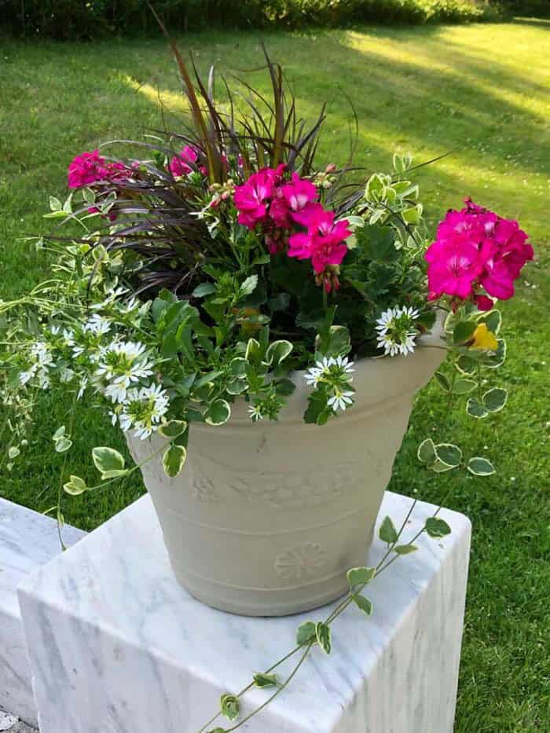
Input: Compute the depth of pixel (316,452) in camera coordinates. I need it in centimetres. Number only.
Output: 140.5
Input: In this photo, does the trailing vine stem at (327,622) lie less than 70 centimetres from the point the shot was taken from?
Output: nope
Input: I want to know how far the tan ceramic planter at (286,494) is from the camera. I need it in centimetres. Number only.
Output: 142.1
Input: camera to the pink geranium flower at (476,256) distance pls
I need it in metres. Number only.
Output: 1.312
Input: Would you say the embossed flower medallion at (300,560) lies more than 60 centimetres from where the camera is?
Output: yep
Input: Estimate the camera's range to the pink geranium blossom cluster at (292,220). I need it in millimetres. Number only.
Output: 1376
